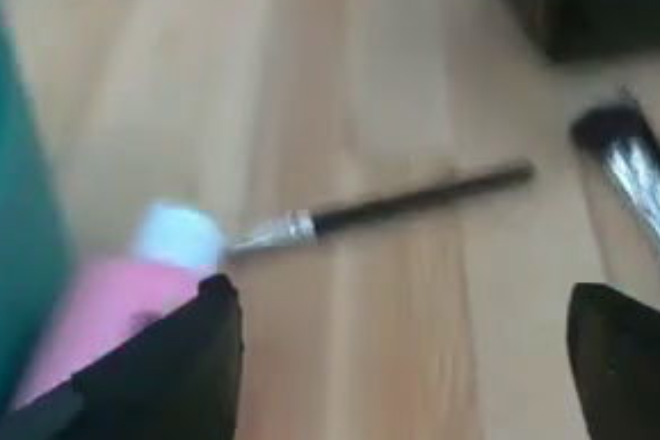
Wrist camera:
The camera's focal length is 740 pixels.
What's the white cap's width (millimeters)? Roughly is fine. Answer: about 26 mm
